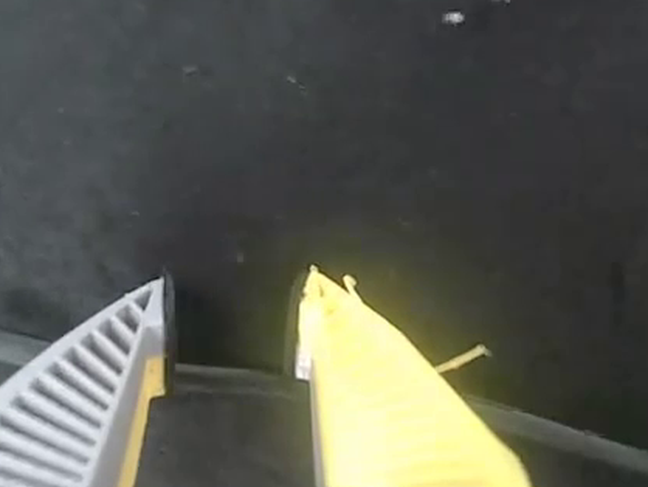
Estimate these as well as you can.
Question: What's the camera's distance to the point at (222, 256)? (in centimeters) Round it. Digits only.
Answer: 12

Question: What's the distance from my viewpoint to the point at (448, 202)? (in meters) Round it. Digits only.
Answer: 0.12

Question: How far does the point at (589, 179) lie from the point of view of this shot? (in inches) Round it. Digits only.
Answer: 5

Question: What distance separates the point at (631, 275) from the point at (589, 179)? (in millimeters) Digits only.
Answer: 18

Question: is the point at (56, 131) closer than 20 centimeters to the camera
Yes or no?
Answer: yes

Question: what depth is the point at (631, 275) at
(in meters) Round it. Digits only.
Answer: 0.13

